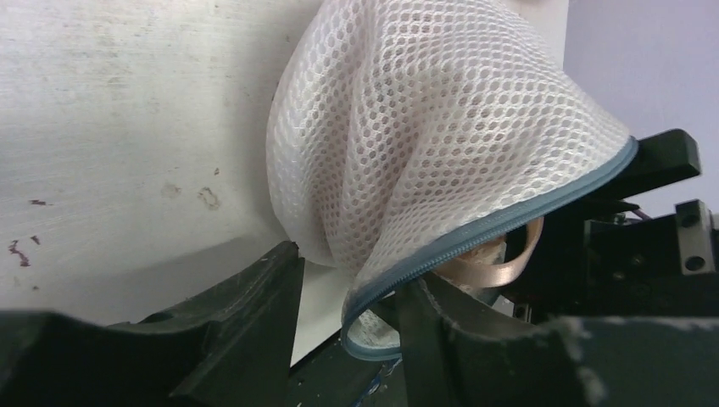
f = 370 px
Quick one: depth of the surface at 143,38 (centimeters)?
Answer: about 12.7 centimeters
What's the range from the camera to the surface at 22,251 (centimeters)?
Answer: about 11.0 centimeters
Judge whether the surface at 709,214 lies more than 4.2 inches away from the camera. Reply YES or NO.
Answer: YES
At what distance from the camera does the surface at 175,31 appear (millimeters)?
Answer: about 134 millimeters
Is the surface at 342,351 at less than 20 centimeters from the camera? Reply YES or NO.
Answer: NO
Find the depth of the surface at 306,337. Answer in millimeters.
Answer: about 217 millimeters
